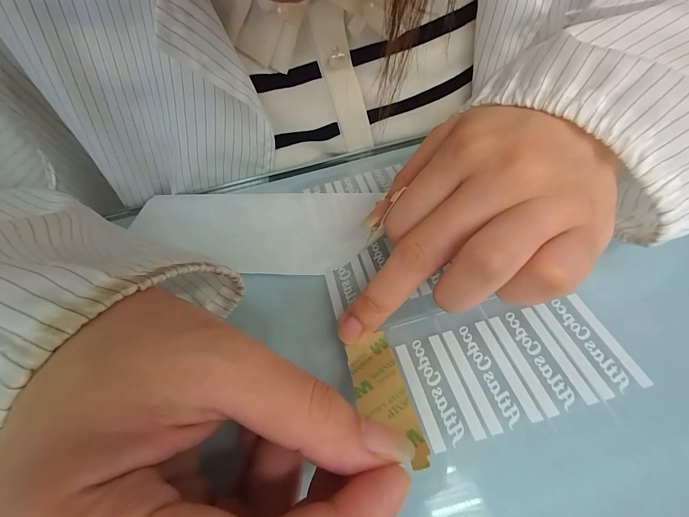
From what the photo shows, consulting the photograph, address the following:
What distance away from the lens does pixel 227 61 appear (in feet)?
0.535

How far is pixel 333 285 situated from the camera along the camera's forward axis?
16.2 cm

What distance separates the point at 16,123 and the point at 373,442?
24.4 centimetres

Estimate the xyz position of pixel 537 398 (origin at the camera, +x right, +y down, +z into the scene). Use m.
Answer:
(0.073, 0.054, 0.117)

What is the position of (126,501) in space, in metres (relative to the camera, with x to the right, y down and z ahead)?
(-0.043, 0.048, 0.060)

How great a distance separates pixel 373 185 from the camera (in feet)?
0.677

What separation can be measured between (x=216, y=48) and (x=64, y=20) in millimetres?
71

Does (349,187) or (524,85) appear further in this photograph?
(349,187)

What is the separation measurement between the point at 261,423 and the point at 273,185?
187 millimetres

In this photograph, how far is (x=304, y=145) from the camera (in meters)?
0.222

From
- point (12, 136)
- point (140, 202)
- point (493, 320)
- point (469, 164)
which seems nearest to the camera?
point (469, 164)

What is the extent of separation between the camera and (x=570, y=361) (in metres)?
0.124

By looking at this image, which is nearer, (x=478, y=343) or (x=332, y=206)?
(x=478, y=343)

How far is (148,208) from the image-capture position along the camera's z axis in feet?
0.738

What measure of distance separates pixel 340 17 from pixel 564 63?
12.1 centimetres

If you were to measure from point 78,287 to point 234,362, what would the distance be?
5.4 centimetres

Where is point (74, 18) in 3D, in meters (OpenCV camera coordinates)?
(-0.131, -0.116, 0.149)

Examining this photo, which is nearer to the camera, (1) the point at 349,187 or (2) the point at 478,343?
(2) the point at 478,343

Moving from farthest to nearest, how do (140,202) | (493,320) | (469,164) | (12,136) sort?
(140,202)
(12,136)
(493,320)
(469,164)

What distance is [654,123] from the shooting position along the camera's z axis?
0.381 feet

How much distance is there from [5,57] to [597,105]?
0.285 m

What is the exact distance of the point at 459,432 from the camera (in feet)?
0.374

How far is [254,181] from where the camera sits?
237 millimetres
